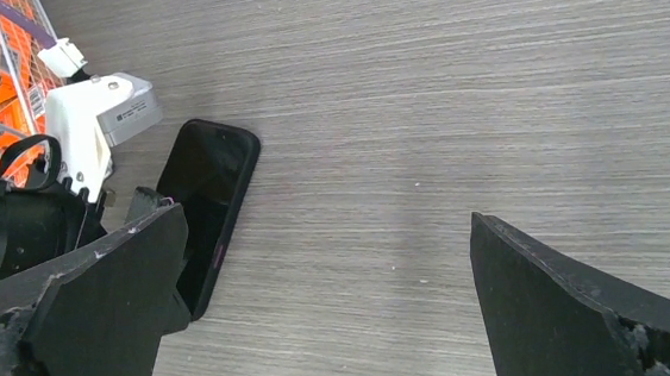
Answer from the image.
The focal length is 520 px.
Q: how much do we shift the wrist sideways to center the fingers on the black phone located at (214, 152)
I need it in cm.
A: Left 9.3 cm
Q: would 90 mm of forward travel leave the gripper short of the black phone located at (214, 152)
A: Yes
